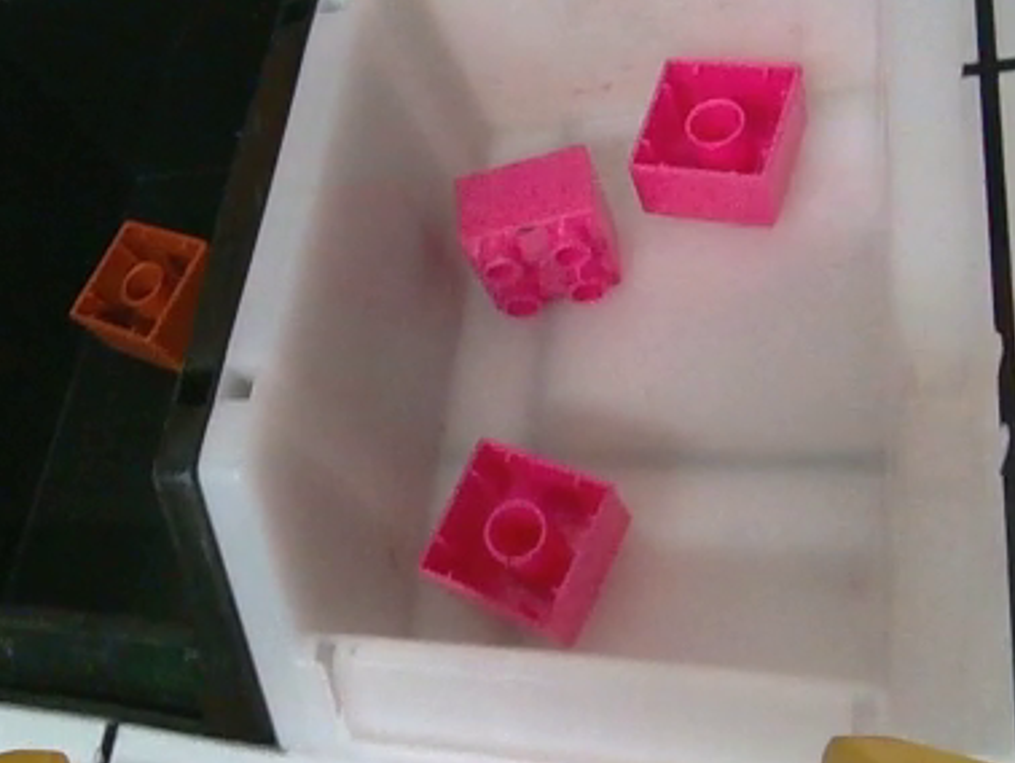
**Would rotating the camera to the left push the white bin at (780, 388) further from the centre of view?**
Yes.

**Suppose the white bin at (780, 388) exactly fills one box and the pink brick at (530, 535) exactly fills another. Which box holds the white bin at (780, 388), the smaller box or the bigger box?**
The bigger box.

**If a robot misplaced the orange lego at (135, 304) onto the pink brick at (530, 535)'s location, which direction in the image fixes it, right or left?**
Left.

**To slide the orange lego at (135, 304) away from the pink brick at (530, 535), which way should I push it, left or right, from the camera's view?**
Left.

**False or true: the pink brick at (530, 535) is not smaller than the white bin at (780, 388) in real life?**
False.

